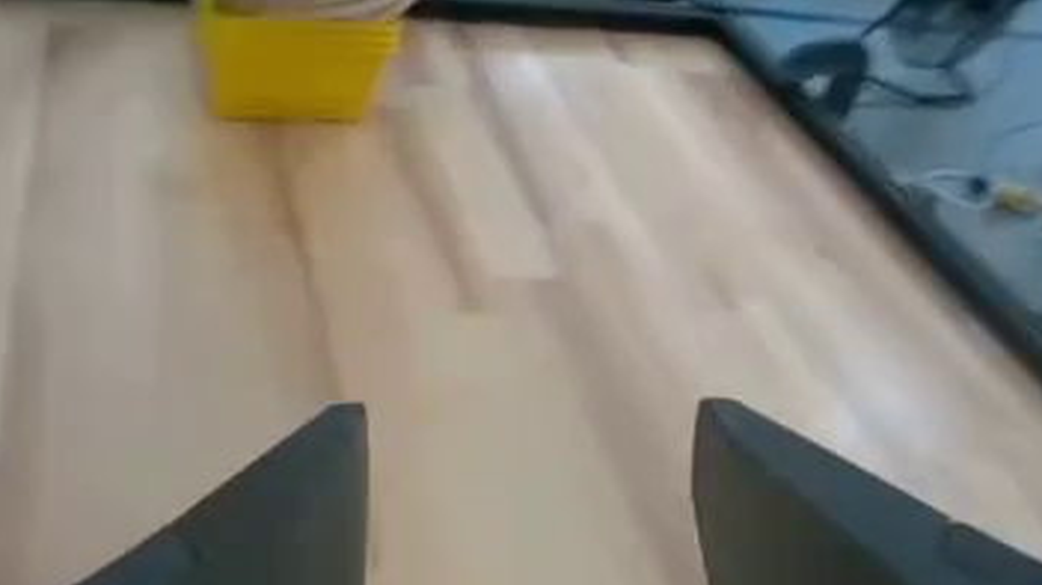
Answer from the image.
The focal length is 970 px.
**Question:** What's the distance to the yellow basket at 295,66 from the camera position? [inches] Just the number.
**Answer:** 22.3

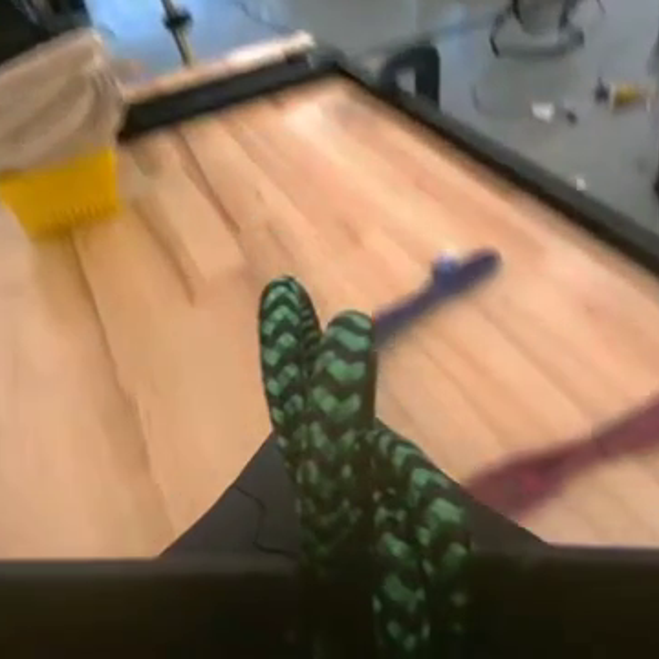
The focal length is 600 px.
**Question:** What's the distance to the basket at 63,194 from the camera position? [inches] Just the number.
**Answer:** 22.3

